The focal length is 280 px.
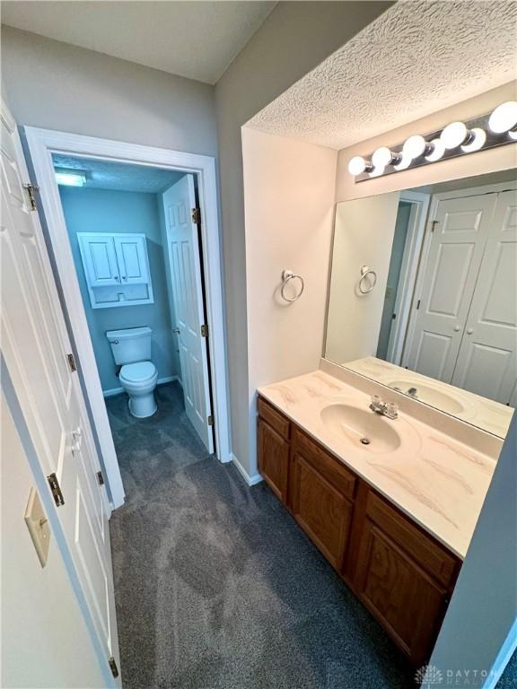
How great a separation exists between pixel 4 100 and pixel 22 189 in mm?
315

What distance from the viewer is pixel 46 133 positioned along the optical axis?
1.23 m

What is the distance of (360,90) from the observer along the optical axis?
106 centimetres

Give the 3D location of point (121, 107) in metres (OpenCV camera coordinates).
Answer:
(-0.67, -1.16, 1.35)

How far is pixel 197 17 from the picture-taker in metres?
1.06

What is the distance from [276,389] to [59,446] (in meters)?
1.17

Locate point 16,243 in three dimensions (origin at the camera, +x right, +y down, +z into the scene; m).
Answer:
(-0.75, -0.31, 0.85)

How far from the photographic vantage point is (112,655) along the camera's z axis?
1.03 metres

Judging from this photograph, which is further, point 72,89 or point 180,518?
point 180,518

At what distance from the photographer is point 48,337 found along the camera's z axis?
1.09 metres

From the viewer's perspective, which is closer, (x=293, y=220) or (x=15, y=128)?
(x=15, y=128)

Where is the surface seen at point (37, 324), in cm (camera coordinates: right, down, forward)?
(-75, -7, 93)

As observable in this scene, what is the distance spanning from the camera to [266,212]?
4.99 ft

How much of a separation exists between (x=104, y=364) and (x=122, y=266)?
112 cm

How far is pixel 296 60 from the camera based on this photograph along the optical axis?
3.24 ft

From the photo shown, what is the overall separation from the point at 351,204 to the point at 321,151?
0.35 metres

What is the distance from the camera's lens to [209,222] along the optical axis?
1.71 m

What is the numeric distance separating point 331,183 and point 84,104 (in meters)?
1.34

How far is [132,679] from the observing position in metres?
1.11

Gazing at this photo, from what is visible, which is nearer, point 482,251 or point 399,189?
point 482,251

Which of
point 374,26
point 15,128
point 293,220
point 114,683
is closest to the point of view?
point 374,26

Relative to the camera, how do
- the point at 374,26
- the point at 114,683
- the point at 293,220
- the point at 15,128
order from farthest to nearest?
the point at 293,220 > the point at 15,128 > the point at 114,683 > the point at 374,26

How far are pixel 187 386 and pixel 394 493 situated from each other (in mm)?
2030
